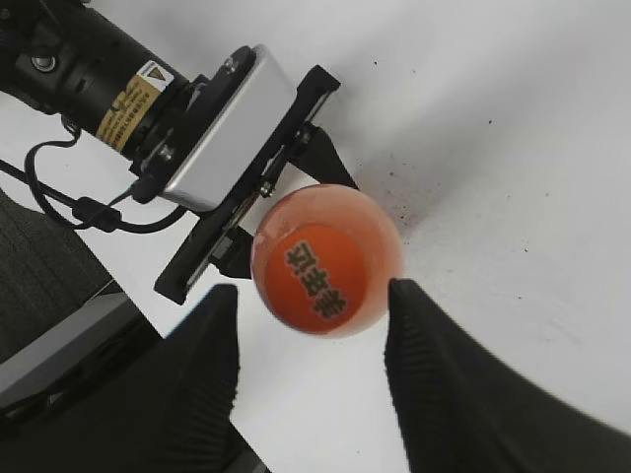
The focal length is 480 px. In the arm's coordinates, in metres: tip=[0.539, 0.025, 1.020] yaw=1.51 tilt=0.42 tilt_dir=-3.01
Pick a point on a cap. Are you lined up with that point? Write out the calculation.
Cap: at (317, 279)
Going straight down, the gripper lands at: (315, 310)
Gap right in the picture: about 0.001 m
Gap up in the picture: about 0.009 m
Picture right, in the arm's axes = (cos(yaw), sin(yaw)) = (cos(1.51), sin(1.51)) = (0.061, 0.998)
Picture up, in the arm's axes = (-sin(yaw), cos(yaw)) = (-0.998, 0.061)
Move = gap right * picture right + gap up * picture up = 0.001 * (0.061, 0.998) + 0.009 * (-0.998, 0.061) = (-0.009, 0.002) m
Target = tip + move = (0.539, 0.025) + (-0.009, 0.002) = (0.530, 0.027) m
Distance to move = sqrt((-0.009)^2 + 0.002^2) = 0.009 m
Lined up (within 0.02 m)? 0.009 < 0.02, so yes
